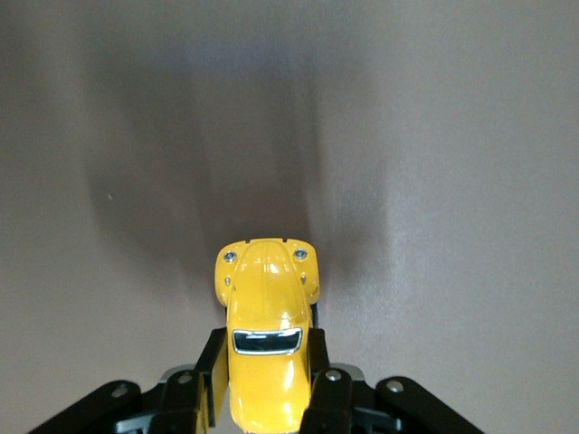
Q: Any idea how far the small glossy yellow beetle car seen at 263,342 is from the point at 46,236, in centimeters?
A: ~12.3 centimeters
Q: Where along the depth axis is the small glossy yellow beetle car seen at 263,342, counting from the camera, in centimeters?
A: ~13.5 centimeters
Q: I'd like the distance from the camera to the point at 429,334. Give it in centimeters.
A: ~17.0 centimeters
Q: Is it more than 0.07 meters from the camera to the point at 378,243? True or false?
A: true
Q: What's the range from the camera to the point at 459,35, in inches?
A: ~5.6 inches
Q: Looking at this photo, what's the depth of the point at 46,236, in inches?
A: ~6.8 inches
